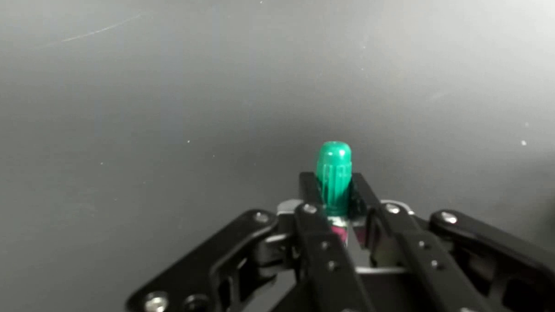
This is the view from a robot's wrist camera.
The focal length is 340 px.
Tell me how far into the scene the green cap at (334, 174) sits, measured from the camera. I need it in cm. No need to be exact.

16

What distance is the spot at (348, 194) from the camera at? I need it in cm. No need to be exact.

16

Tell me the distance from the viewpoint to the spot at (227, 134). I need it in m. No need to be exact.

0.25

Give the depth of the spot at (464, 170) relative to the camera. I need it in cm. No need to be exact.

25

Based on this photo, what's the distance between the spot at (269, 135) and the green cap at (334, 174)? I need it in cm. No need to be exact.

9

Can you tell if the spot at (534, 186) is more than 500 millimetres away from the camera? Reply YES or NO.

NO

